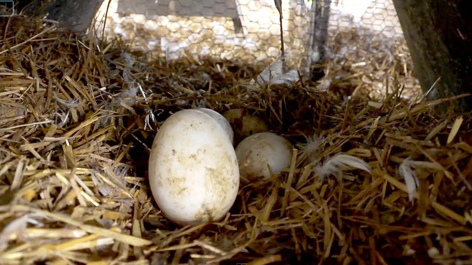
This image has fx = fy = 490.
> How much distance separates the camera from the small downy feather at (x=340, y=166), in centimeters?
Approx. 36.3 cm
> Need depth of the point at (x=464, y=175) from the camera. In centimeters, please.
Approx. 32.0 cm
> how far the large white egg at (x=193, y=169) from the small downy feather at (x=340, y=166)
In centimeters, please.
Approx. 10.9 cm
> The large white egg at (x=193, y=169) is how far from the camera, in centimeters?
Approx. 34.6 cm
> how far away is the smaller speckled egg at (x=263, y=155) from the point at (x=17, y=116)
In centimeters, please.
Approx. 20.4 cm
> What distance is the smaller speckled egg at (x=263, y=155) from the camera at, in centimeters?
Approx. 39.7 cm
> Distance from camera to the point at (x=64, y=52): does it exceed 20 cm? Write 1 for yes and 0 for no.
1
